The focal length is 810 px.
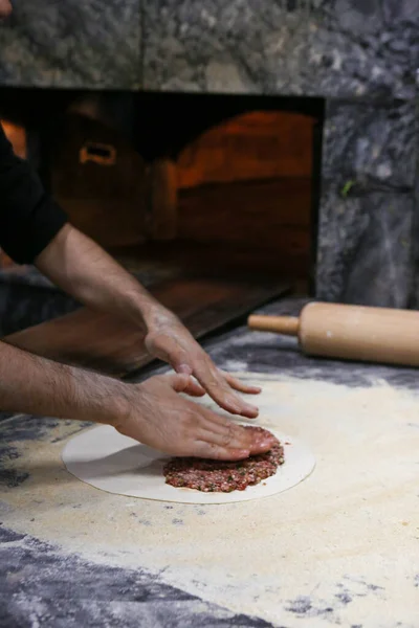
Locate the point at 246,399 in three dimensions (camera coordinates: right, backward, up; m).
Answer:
(0.10, -2.21, -0.23)

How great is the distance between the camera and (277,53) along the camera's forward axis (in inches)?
122

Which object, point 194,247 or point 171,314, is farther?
point 194,247

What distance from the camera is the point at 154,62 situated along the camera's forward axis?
3.25m

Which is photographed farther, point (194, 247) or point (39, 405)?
point (194, 247)

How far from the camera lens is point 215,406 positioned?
2.15 m

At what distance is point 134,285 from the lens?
2.28 metres

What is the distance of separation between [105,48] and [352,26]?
38.4 inches

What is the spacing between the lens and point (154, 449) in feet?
5.82

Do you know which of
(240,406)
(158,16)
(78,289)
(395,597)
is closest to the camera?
(395,597)

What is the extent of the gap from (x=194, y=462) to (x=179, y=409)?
12 centimetres

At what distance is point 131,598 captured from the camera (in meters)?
1.26

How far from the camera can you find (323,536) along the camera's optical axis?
57.5 inches

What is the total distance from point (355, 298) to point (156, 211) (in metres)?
1.86

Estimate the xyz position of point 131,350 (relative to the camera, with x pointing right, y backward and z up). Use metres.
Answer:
(-0.24, -2.55, -0.11)

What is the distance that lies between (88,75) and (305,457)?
2.08 metres

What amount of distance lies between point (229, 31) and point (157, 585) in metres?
2.39

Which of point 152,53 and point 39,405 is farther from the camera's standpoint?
point 152,53

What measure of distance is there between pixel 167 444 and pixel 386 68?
6.44 ft

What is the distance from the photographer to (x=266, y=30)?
3.10 m

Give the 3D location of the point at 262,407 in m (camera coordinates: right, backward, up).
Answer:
(0.14, -2.15, -0.25)

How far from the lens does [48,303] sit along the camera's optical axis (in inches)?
150

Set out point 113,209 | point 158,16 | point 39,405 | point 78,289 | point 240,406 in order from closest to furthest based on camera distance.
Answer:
point 39,405, point 240,406, point 78,289, point 158,16, point 113,209
